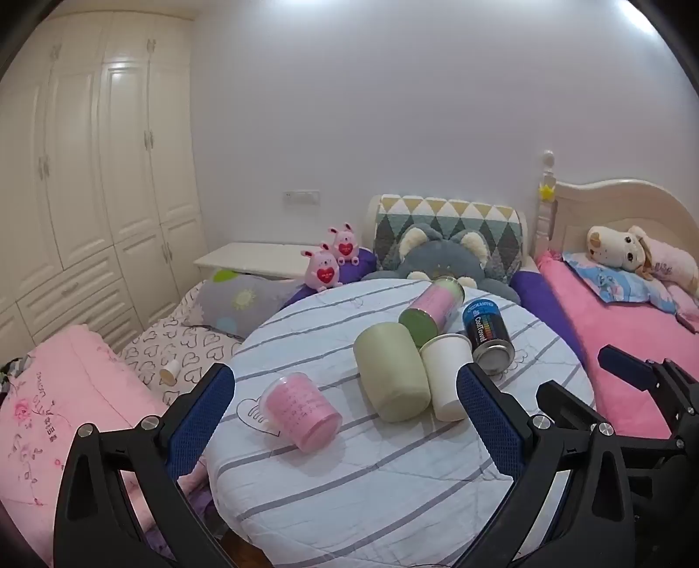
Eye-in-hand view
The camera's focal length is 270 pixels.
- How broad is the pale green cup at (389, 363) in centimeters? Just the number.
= 7.2
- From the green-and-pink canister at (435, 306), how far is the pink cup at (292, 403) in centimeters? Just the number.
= 24.5
